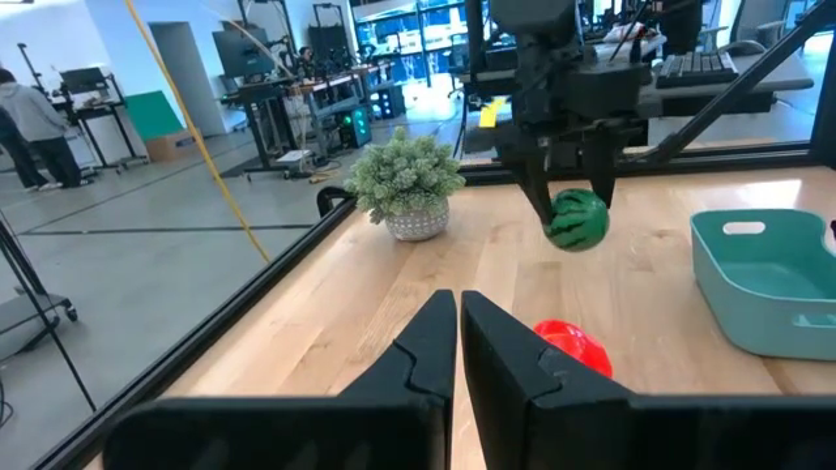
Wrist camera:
wrist camera vertical offset from the gripper's centerline to the red toy fruit
(in meters) Leave out the unit. Use signs: + is up.
-0.113
Is the fingertip distance to the fuzzy pale-green potted plant shorter than 0.3 m? Yes or no?
No.
How far should you strafe to line up with the red toy fruit, in meters? Leave out the unit. Count right as positive.
0.089
how far in front of the tool tip is the red toy fruit, along the approach
(in meters) Leave out the unit.
0.169
